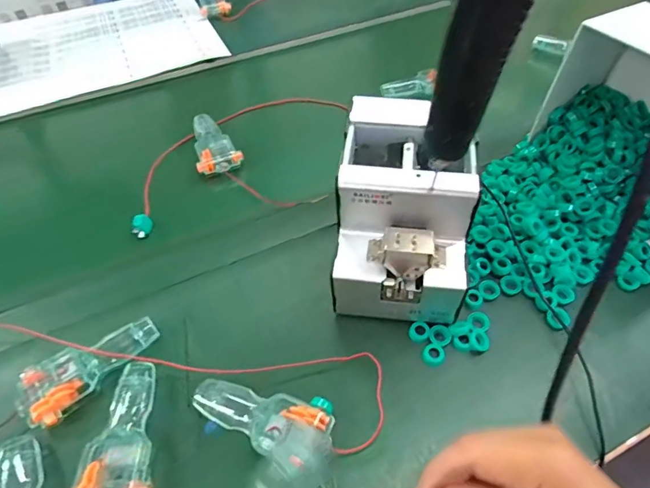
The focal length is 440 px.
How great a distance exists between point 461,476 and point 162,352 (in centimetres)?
33.3

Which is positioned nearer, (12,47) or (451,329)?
(451,329)

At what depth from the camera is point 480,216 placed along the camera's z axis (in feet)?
1.72

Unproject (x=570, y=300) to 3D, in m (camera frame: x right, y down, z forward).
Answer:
(0.261, 0.060, 0.445)

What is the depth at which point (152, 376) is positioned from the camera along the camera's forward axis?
1.397 feet

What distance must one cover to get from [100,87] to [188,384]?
0.63 meters

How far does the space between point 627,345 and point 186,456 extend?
17.02 inches

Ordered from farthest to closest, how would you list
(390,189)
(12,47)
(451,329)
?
(12,47) > (451,329) > (390,189)

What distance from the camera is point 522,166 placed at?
55.3 centimetres

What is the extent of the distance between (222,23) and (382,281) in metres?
0.77

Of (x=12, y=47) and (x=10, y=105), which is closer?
(x=10, y=105)

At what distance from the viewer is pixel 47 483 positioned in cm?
38.6

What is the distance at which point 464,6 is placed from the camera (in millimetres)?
202

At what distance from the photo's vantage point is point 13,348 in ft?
1.51

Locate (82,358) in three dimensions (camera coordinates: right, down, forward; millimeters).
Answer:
(-228, 109, 435)

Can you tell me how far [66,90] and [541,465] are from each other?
0.91 meters

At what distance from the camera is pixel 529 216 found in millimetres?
498

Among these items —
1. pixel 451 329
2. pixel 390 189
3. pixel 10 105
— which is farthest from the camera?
pixel 10 105

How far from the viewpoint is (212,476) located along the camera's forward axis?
37.9 cm

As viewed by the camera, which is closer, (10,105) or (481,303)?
(481,303)

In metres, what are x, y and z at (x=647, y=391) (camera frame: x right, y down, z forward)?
(0.303, 0.138, 0.387)

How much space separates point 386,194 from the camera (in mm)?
382

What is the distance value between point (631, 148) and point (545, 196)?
0.382 feet
